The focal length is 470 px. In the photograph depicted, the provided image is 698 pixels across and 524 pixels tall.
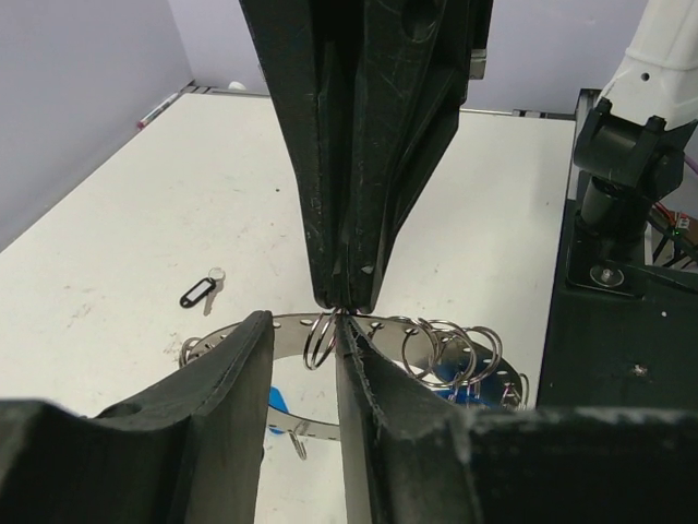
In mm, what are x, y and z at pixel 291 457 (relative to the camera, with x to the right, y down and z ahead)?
(-49, 166, 395)

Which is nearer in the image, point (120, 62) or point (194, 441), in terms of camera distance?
point (194, 441)

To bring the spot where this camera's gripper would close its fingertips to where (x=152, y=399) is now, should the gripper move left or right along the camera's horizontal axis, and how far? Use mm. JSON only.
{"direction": "left", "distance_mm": 18}

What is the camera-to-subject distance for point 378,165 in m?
0.122

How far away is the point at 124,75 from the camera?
825 millimetres

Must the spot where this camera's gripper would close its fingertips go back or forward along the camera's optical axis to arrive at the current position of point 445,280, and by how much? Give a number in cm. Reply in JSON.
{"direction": "forward", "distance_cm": 36.7}

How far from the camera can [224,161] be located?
73.0 centimetres

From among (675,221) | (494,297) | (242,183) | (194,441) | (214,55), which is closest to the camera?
(194,441)

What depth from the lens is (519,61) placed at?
74.1 cm

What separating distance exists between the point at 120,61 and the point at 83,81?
88mm

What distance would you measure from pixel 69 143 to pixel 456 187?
62.4 centimetres

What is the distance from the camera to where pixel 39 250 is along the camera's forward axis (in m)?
0.625

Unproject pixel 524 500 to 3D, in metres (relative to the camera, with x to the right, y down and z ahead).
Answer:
(0.011, 0.015, 0.030)

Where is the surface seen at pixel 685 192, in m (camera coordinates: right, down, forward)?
(0.395, -0.081, 0.577)

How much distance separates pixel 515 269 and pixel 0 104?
0.721 meters

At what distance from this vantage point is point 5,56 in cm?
62.9

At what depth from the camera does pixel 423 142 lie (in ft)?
0.488

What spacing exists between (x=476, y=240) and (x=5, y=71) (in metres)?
0.680

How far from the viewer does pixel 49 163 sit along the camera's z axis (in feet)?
2.382

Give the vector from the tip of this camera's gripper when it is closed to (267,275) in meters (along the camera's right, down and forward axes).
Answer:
(-0.081, -0.003, 0.399)

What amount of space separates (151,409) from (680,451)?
6.5 cm

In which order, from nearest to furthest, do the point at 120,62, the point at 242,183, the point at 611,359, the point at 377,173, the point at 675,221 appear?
the point at 377,173
the point at 611,359
the point at 675,221
the point at 242,183
the point at 120,62

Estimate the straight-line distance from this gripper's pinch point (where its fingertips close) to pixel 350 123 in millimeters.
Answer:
61

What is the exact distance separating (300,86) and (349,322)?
0.206 ft

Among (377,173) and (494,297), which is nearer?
(377,173)

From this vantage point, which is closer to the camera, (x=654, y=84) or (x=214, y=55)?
(x=654, y=84)

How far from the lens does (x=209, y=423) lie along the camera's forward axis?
0.065m
